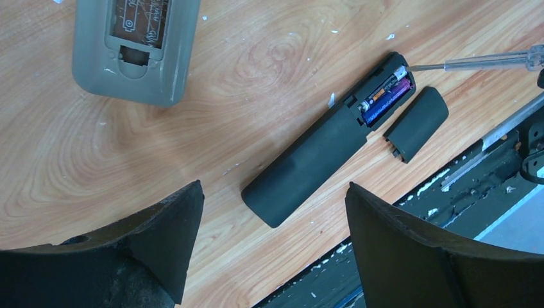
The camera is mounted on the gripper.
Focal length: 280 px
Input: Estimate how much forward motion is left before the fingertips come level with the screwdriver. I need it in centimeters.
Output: That'd be 4.0 centimetres.
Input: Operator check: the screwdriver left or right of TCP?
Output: Right.
